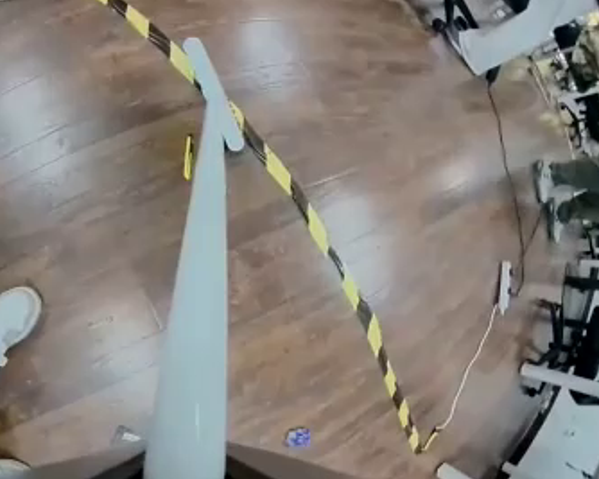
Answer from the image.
> The point at (x=104, y=88) from the point at (x=348, y=124), distance?
Options: 64.4 centimetres | 181.2 centimetres | 108.0 centimetres
64.4 centimetres
> Could you estimate how far the point at (x=334, y=449) is from the camera?
Options: 71.3 centimetres | 50.7 centimetres
71.3 centimetres
> I need to know which is nearer the camera, the point at (x=348, y=124) or the point at (x=22, y=366).
Options: the point at (x=22, y=366) | the point at (x=348, y=124)
the point at (x=22, y=366)
> What's the length of the vector from the point at (x=402, y=262) to the point at (x=36, y=115)?
Options: 48.9 centimetres | 104.6 centimetres
104.6 centimetres
> Estimate how far from the lens the point at (x=36, y=115) is.
Options: 40.2 centimetres | 70.0 centimetres | 211.8 centimetres | 121.7 centimetres
40.2 centimetres
> camera to the point at (x=339, y=275) distance pls
Options: 74.6 centimetres | 39.5 centimetres | 11.0 centimetres | 20.9 centimetres
74.6 centimetres
